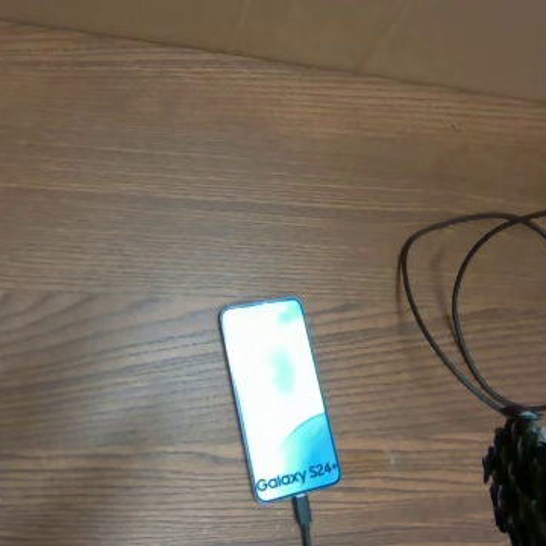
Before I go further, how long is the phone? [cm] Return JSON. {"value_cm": 15.7}
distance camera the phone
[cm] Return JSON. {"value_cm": 40.2}
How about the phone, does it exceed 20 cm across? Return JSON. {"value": false}
